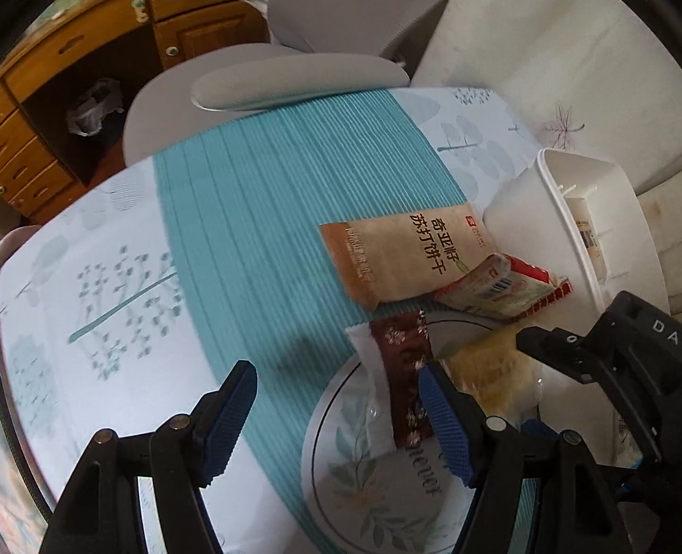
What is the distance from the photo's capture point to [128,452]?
0.183 ft

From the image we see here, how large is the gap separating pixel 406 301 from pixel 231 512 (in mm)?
187

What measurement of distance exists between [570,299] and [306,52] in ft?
2.213

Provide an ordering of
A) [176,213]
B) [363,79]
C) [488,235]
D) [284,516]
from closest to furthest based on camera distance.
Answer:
[284,516] < [176,213] < [488,235] < [363,79]

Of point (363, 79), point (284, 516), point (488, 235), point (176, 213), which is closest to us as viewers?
point (284, 516)

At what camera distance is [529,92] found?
0.271 meters

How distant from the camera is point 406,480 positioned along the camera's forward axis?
15.4cm

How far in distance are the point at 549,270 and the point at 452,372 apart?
9.7 centimetres

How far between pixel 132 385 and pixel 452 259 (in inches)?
9.17

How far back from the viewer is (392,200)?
209 millimetres

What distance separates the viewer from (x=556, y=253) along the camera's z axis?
0.480 ft

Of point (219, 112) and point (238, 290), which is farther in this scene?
point (219, 112)

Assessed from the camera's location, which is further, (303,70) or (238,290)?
(303,70)

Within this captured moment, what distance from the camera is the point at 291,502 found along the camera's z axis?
137mm

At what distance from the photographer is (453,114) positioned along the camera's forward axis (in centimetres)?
26.2

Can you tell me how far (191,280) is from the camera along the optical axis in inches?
6.47

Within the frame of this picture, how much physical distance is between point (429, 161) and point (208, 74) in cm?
21.1

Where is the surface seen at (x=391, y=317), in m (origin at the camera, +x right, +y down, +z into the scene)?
(0.031, 0.025, 0.175)

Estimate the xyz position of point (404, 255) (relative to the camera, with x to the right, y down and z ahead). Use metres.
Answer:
(0.041, -0.014, 0.182)

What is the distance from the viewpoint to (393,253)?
0.595 feet

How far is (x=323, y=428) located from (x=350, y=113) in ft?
0.823

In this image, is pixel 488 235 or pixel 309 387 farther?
pixel 488 235

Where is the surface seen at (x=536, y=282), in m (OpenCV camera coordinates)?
(0.115, 0.001, 0.140)
